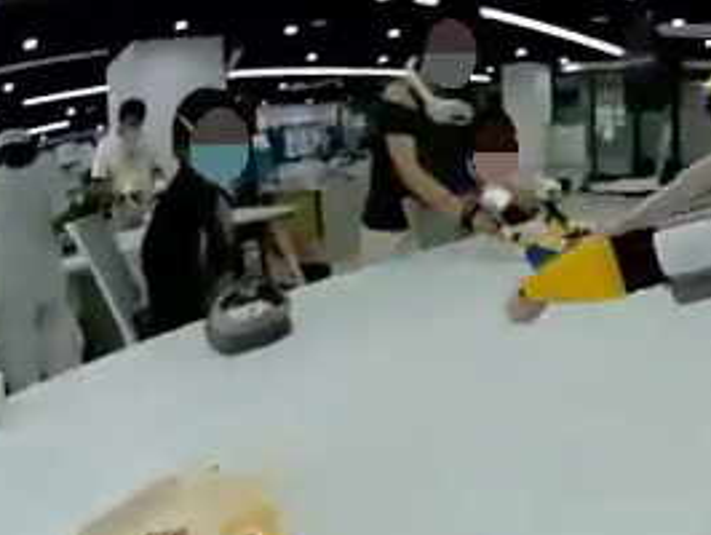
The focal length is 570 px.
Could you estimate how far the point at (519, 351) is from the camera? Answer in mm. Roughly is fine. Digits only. 816
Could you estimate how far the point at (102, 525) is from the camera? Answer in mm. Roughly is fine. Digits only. 464
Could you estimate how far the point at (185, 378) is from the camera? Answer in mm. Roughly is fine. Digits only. 829
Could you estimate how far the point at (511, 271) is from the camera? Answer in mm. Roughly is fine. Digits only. 1326
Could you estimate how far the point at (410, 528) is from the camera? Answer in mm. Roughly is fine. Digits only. 444
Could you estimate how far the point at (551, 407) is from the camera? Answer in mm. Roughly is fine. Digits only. 632
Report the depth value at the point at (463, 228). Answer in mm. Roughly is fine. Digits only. 1715
